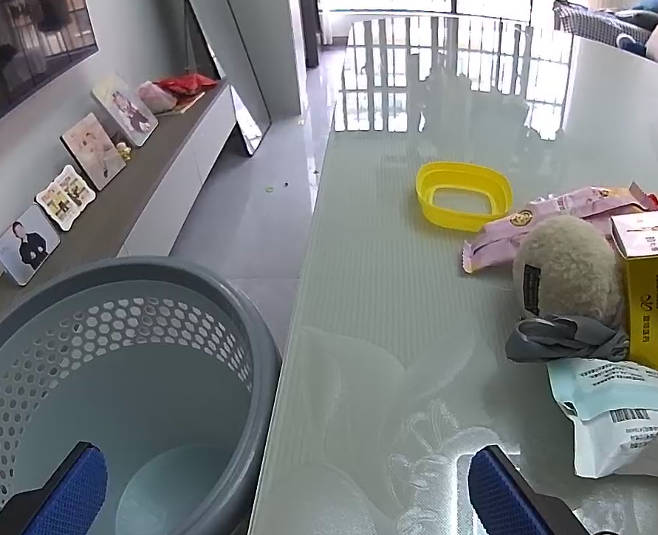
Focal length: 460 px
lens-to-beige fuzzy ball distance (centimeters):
19.2
